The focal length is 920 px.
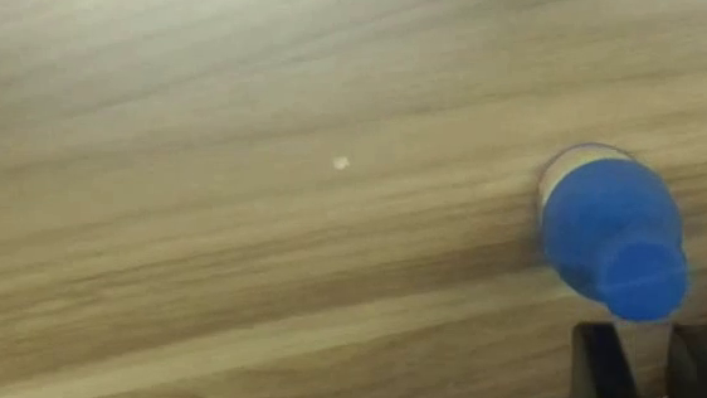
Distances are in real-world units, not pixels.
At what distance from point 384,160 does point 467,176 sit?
0.03m

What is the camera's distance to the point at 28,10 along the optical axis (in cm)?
28.7

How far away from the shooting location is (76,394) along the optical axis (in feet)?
0.99

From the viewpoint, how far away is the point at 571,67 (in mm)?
265

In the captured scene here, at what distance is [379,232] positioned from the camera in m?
0.28

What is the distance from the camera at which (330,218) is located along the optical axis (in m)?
0.28

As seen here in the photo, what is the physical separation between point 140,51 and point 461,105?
0.311 feet

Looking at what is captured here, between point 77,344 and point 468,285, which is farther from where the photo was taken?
point 77,344

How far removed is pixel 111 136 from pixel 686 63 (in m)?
0.17

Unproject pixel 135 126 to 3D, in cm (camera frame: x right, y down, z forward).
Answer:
(-6.4, -2.1, 28.7)

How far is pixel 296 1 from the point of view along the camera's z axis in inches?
10.80

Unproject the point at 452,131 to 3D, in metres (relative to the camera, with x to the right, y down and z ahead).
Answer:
(0.029, -0.020, 0.273)

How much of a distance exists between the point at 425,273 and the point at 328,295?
0.03m

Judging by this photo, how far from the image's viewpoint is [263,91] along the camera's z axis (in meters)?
0.28

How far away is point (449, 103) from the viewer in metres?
0.27

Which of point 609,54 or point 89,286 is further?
point 89,286

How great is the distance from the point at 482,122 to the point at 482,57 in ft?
0.06

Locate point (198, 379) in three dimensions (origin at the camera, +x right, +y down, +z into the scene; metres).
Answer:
(-0.048, 0.057, 0.297)

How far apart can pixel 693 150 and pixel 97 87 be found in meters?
0.18

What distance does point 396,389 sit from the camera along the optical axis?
287mm
